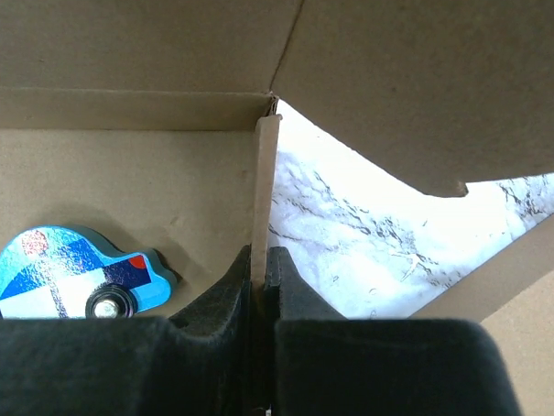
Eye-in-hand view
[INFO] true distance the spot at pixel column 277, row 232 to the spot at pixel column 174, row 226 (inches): 1.7
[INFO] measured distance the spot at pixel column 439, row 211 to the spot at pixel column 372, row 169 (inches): 1.5
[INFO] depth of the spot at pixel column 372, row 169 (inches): 6.1
